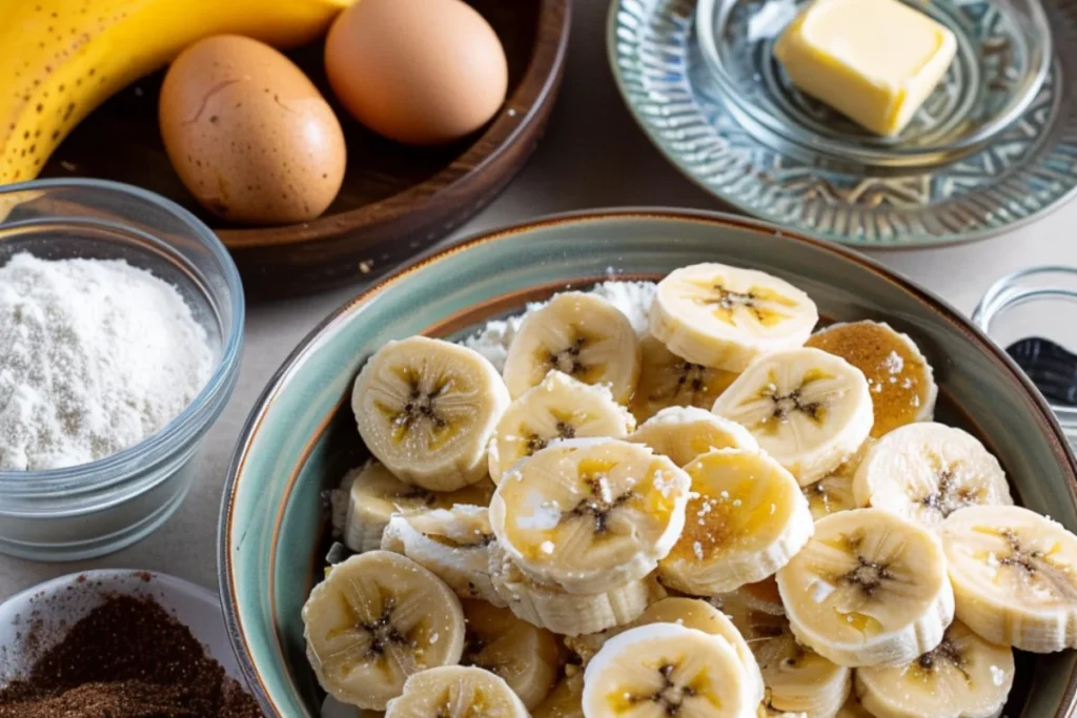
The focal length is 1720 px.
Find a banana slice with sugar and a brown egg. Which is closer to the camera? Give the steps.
Banana slice with sugar: pixel (589, 513), depth ≈ 31.2 cm
Brown egg: pixel (250, 134), depth ≈ 39.7 cm
Comparison: 31.2 < 39.7
Closer: banana slice with sugar
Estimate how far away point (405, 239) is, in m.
0.408
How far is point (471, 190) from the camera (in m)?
0.410
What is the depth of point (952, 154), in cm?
43.9
